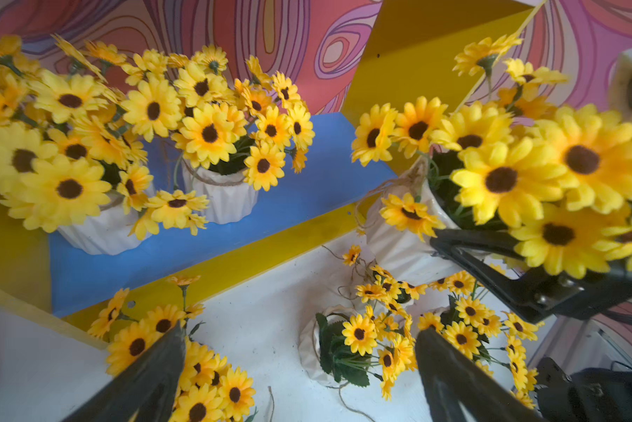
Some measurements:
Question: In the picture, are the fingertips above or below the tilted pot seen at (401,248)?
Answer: below

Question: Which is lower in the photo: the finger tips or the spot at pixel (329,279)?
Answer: the finger tips

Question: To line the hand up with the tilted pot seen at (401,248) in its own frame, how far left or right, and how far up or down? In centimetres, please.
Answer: 8.8 right / 3.1 down

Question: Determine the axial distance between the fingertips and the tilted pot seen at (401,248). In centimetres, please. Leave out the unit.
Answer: 10.1

